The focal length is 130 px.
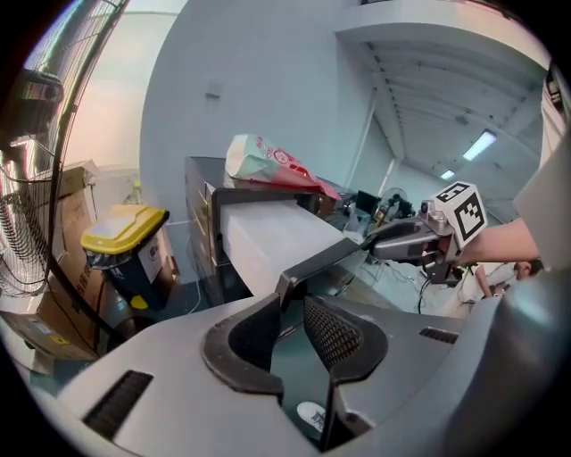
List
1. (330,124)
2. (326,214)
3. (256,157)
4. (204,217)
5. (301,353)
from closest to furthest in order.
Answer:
(256,157) < (204,217) < (326,214) < (301,353) < (330,124)

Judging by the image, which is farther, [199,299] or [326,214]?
[199,299]

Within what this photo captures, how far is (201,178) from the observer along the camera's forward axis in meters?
0.213

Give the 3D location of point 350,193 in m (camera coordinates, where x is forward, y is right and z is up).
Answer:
(0.467, 0.226, 0.130)

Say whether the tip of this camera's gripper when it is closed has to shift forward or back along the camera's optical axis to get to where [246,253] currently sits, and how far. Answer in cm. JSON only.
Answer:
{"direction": "forward", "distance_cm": 3.5}

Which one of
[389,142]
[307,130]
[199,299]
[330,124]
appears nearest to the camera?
[199,299]

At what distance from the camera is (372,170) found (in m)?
2.849

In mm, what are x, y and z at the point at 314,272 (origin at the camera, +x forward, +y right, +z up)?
(113, 22, -39)

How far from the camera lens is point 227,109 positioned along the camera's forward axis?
60.1cm

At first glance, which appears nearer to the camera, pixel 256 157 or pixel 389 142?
pixel 256 157

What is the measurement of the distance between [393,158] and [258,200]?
19.059 ft

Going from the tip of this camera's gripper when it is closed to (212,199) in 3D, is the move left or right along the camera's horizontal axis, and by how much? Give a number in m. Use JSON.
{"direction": "left", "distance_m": 0.114}

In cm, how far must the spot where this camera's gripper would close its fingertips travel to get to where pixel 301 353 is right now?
91.3

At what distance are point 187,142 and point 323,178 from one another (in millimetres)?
1394

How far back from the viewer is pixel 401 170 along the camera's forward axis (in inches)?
155.55

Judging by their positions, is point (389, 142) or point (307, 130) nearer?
point (307, 130)

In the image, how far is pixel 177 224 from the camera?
24.22 inches

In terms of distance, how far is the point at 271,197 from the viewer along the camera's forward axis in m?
0.247

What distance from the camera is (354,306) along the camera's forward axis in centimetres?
7.2

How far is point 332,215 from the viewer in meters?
0.419

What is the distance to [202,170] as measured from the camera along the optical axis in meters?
0.256

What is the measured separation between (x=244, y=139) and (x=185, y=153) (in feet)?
2.284

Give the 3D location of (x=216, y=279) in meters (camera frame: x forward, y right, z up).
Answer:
(0.244, -0.147, -0.104)

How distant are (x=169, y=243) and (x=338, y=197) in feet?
2.961

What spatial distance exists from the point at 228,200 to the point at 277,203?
0.097m

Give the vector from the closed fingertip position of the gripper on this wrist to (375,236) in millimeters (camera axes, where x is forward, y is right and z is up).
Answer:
(110, 147, 39)
